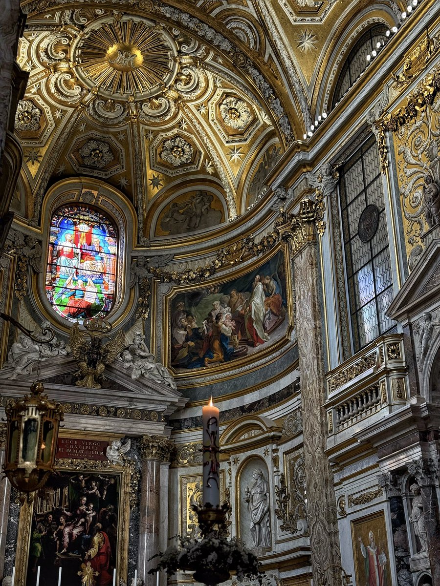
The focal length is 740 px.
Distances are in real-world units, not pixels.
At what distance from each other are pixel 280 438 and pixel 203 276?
16.5 feet

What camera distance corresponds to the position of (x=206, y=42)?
1571 cm

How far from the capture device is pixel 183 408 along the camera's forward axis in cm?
1664

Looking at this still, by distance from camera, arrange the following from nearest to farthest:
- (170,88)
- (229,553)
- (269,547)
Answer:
(229,553) < (269,547) < (170,88)

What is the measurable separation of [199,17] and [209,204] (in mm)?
4841

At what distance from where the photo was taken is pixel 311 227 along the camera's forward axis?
1396 centimetres

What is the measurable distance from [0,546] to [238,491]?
183 inches

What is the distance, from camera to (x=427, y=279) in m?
10.2

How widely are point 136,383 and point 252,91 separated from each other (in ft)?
22.4

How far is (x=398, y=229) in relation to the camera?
1120 cm

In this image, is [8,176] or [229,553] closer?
[229,553]

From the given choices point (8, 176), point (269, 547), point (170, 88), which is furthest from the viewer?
point (170, 88)

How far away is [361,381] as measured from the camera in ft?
36.4

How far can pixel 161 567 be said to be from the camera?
495cm

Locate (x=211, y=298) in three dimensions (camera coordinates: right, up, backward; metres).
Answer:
(-0.19, -0.13, -17.42)

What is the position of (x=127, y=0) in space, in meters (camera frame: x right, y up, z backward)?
(-1.89, 6.02, -15.20)

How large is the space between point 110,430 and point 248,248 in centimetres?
502

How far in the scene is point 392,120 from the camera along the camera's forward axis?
1176 cm

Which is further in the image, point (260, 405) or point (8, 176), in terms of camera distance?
point (260, 405)

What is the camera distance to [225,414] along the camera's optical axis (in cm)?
1579

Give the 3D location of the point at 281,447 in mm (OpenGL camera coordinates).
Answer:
(1171, -2921, -14016)

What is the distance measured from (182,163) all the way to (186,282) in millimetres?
3225

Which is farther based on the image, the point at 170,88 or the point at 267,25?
the point at 170,88
